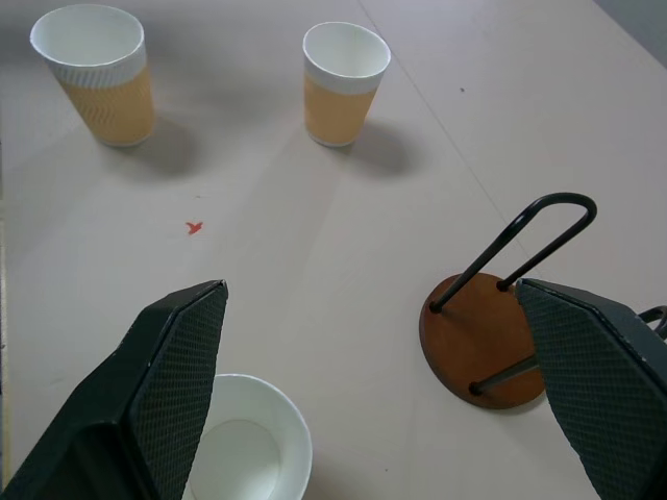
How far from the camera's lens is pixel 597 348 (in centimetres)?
7.3

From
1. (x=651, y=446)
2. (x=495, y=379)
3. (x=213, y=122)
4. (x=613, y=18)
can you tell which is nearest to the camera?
(x=651, y=446)

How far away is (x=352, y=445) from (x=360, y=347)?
0.07m

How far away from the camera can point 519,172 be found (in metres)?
0.42

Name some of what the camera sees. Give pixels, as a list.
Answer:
- holder [490, 333]

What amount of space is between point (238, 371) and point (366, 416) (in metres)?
0.09

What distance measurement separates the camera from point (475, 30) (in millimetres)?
543

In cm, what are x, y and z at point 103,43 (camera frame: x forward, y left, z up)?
(31.2, 17.2, 16.1)

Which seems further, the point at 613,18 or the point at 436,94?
the point at 613,18

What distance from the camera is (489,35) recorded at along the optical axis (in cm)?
54.4

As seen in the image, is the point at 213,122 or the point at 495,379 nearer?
the point at 495,379

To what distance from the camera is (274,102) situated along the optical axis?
40.4 cm

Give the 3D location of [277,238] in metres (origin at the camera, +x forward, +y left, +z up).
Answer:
(0.330, 0.040, 0.012)

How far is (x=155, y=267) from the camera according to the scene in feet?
0.98

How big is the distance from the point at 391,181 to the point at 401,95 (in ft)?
0.41

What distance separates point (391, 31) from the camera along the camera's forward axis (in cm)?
50.4

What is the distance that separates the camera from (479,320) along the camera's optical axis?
0.32 metres

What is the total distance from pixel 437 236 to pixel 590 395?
0.958 ft
